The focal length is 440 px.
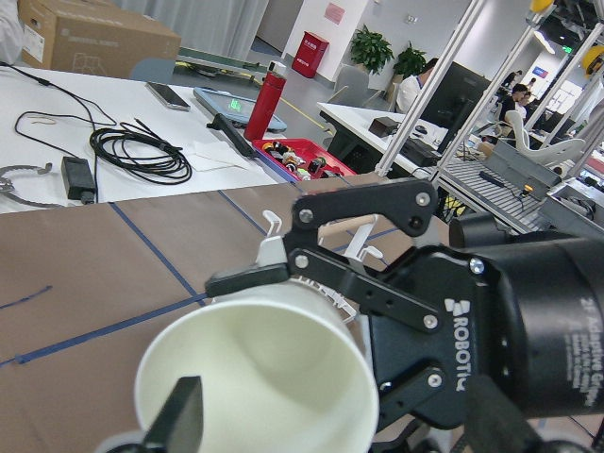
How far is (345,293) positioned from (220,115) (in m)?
1.259

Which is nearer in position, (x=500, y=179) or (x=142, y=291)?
(x=142, y=291)

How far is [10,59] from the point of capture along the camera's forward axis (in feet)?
4.259

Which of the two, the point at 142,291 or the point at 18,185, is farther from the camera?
the point at 18,185

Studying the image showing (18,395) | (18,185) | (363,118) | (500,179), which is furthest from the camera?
(363,118)

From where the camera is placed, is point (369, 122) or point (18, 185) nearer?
point (18, 185)

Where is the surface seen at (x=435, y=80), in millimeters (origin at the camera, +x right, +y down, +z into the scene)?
(378, -426, 1260)

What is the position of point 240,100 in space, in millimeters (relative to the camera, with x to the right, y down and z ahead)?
(-233, -464, 1588)

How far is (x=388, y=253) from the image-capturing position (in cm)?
102.5

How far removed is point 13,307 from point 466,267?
0.508m

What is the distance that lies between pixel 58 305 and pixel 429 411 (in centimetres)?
47.8

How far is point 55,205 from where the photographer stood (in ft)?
2.520

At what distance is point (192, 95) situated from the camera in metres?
1.497

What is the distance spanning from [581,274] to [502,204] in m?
1.841

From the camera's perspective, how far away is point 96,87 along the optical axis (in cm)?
123.3

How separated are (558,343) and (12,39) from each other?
159.0 centimetres

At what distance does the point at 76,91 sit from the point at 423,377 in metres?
1.249

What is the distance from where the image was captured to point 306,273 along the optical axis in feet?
0.623

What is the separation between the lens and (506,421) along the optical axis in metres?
0.118

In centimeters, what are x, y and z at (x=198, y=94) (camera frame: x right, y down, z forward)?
(-35.5, -44.9, 146.9)

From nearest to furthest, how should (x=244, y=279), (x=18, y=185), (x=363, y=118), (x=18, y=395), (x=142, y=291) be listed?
1. (x=244, y=279)
2. (x=18, y=395)
3. (x=142, y=291)
4. (x=18, y=185)
5. (x=363, y=118)

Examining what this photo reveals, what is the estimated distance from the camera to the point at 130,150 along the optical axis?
1.026 m

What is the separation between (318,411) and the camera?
0.651 feet
